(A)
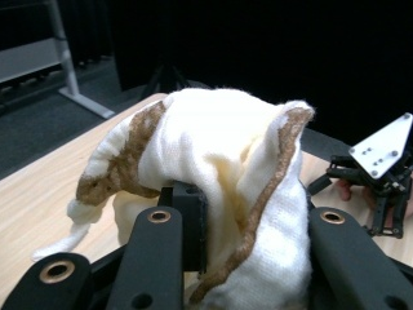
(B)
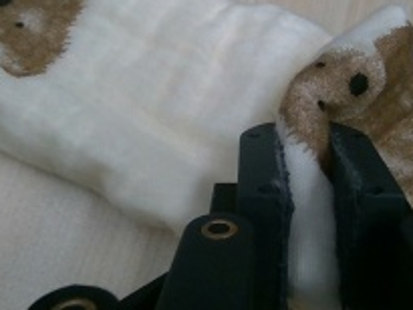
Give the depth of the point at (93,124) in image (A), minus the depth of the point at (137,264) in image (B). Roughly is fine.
155 cm
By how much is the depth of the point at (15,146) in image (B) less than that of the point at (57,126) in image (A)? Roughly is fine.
151 cm
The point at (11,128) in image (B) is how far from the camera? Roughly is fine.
~10 cm
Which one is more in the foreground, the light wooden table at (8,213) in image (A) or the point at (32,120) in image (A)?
The light wooden table at (8,213) in image (A)
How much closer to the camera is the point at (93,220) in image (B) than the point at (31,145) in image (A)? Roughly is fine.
137 cm
